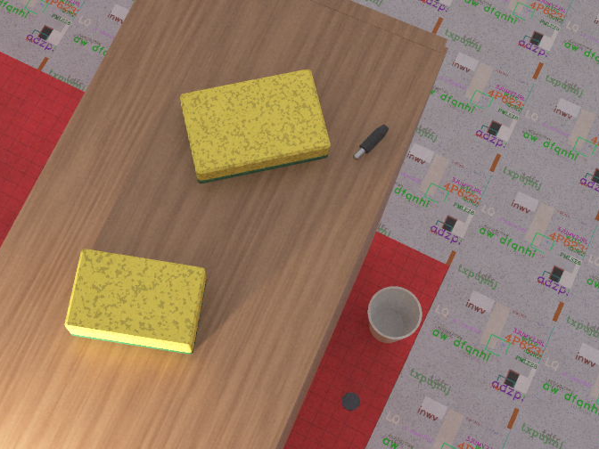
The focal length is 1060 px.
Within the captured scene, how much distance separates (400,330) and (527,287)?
3.394 feet

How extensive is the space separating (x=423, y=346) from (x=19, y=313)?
1.64 meters

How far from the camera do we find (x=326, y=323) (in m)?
0.83

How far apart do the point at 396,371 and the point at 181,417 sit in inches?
26.83

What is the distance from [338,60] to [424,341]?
1546 millimetres

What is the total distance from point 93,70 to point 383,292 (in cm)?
135.8

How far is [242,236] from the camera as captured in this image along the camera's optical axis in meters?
0.85

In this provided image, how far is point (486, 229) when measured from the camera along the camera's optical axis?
2.46 m

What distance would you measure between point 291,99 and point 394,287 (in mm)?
587

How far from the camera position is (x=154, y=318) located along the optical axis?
0.79m

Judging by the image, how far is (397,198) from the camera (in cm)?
247.0

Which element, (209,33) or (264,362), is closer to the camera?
(264,362)

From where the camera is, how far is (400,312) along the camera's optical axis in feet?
4.78

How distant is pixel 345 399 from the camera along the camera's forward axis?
1.43 meters

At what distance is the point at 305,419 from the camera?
141.9cm

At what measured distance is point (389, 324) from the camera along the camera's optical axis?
145.9 centimetres

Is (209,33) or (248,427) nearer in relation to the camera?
(248,427)

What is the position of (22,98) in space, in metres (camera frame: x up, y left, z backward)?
(0.183, 0.403, -1.539)

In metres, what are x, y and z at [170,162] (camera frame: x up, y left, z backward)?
(0.050, 0.105, -0.863)

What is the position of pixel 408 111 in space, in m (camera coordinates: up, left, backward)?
(0.094, -0.091, -0.887)
